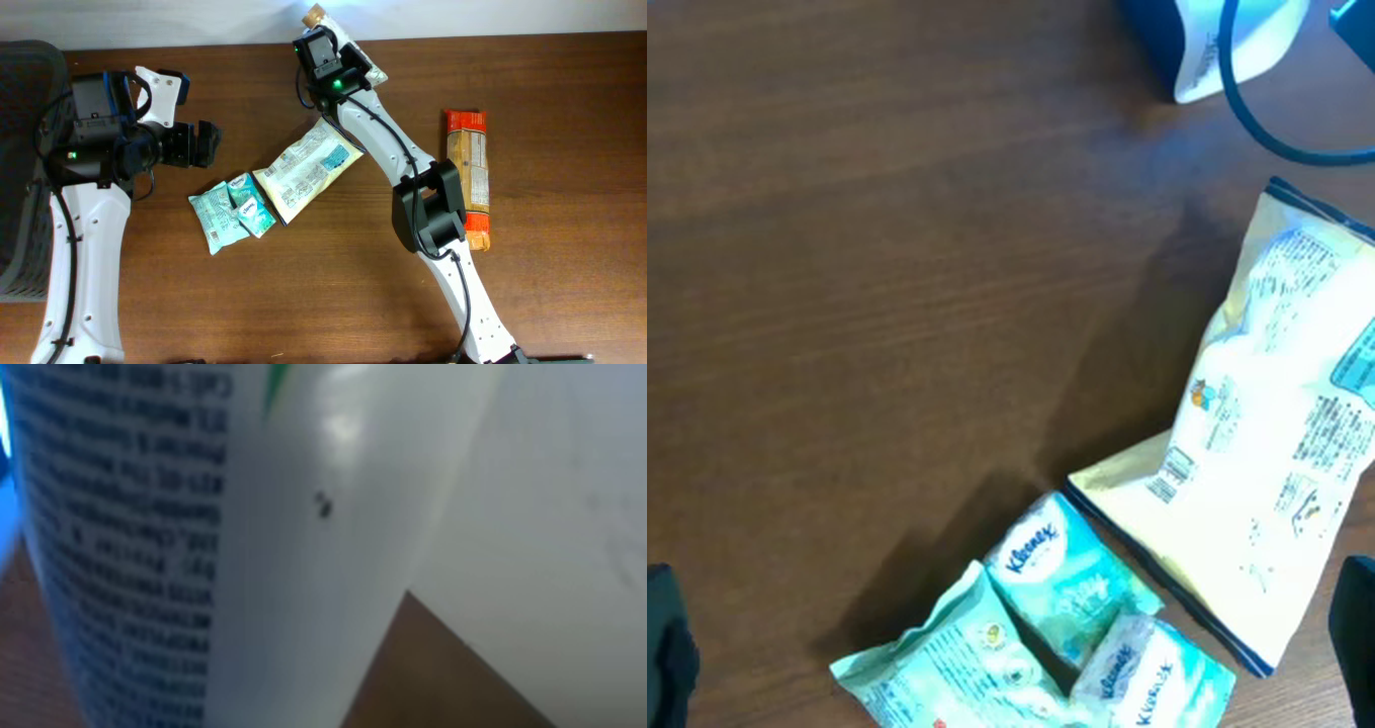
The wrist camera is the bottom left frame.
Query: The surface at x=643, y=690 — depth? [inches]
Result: Around 20.9 in.
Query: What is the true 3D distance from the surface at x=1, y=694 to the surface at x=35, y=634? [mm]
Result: Just about 20 mm.
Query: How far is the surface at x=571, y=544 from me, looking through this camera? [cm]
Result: I'd say 34.4 cm.
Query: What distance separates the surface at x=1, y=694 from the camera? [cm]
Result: Around 17.7 cm.
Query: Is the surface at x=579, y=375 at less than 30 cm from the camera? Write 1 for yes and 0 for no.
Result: 1
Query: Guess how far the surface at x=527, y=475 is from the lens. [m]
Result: Maybe 0.294 m.
